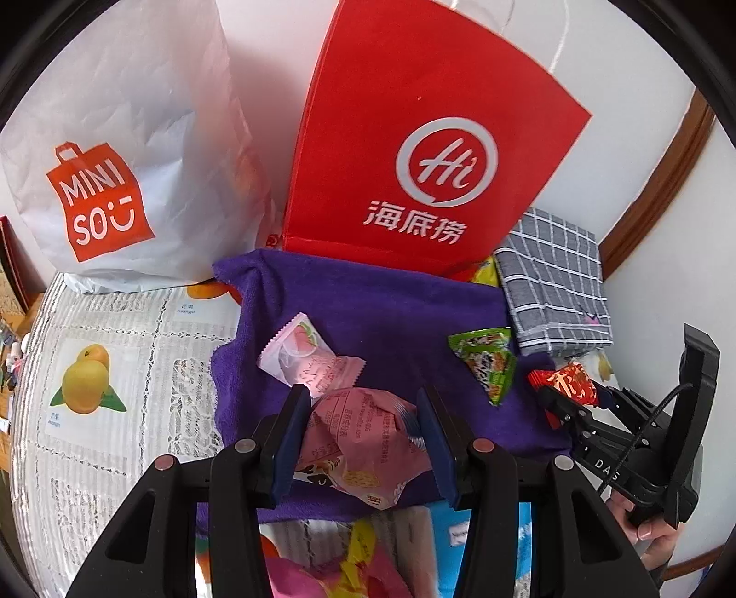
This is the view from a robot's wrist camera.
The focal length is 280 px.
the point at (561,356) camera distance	14 inches
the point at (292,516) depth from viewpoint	5 inches
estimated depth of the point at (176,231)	6 inches
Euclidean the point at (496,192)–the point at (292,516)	11 inches
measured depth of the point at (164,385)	7 inches
